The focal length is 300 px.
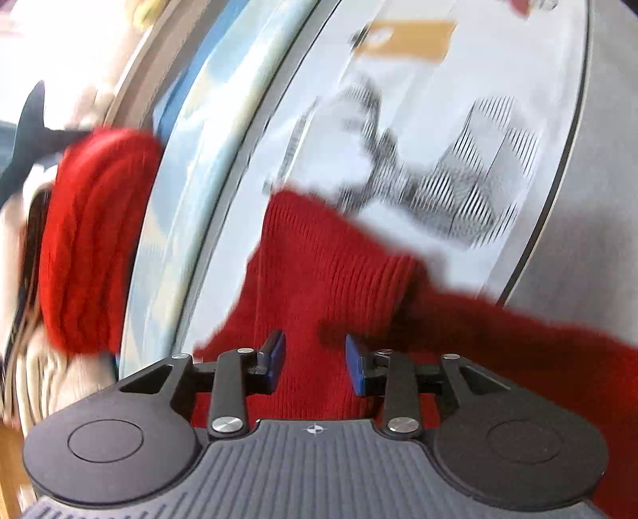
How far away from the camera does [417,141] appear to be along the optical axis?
0.687 ft

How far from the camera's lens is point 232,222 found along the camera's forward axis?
1.192ft

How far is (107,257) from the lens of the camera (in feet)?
1.839

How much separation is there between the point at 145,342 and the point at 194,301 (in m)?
0.226

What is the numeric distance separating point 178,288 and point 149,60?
87.8 cm

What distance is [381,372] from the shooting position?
9.1cm

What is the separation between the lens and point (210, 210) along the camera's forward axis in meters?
0.405

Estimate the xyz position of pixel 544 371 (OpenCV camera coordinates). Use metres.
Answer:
(0.118, 0.053, 0.114)

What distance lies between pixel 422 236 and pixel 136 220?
0.614m

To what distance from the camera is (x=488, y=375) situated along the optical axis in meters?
0.075

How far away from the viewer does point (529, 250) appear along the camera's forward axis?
151 mm

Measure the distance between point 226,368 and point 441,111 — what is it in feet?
0.746

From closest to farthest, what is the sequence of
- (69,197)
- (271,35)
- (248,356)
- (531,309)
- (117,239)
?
(248,356), (531,309), (271,35), (69,197), (117,239)

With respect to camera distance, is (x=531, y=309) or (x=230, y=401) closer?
(x=230, y=401)

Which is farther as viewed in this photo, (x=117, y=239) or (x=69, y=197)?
(x=117, y=239)

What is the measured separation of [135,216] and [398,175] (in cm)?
58.5

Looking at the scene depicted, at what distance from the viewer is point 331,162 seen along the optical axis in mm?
265

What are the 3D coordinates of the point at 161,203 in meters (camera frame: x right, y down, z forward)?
(-0.306, -0.129, 0.523)

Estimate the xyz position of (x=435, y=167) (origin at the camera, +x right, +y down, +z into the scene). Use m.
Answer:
(0.087, -0.074, 0.199)

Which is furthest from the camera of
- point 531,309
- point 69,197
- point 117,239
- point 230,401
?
point 117,239

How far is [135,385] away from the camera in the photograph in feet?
0.230

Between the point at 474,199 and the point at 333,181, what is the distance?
0.417ft

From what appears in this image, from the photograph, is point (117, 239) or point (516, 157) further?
point (117, 239)
